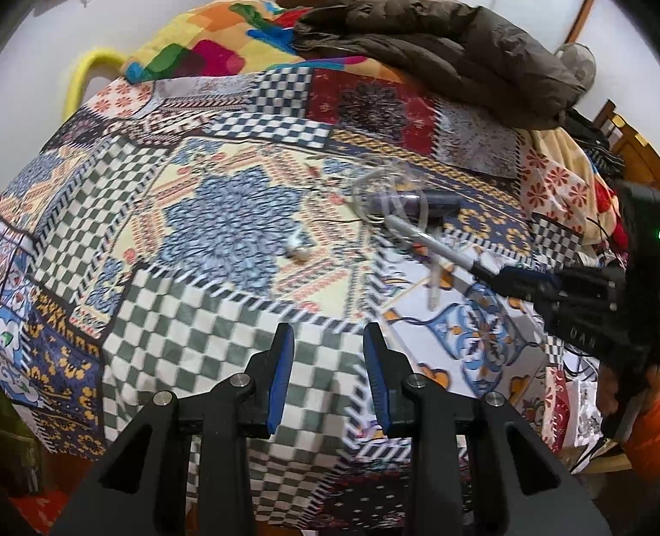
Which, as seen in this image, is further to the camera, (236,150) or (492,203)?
(492,203)

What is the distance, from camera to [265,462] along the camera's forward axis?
141 millimetres

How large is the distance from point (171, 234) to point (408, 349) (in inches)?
8.33

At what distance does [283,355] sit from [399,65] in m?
0.42

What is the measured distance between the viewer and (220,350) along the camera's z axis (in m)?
0.16

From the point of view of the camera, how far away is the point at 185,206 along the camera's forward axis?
0.21m

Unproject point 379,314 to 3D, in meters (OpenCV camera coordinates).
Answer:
(0.037, 0.034, 0.190)

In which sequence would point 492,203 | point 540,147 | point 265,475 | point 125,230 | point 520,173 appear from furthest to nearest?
point 540,147 → point 520,173 → point 492,203 → point 125,230 → point 265,475

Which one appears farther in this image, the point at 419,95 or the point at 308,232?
the point at 419,95

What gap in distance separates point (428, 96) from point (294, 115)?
21.5cm

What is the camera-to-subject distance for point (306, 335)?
17.4 centimetres

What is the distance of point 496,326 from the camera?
0.657ft

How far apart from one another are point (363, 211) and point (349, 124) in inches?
8.49

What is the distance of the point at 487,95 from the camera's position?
0.28 metres

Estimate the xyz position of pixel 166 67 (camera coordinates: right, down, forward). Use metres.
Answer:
(-0.348, -0.424, 0.348)

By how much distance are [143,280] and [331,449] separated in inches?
7.27

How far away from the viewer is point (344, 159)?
265 millimetres

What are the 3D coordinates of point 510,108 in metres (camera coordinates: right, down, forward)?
(0.275, -0.242, 0.272)

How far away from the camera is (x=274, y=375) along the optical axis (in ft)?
0.28

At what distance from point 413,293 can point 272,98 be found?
359mm

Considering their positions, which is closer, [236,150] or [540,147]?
[236,150]

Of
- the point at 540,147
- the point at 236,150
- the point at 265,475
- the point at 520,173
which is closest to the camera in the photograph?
the point at 265,475

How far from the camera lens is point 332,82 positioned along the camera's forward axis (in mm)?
325
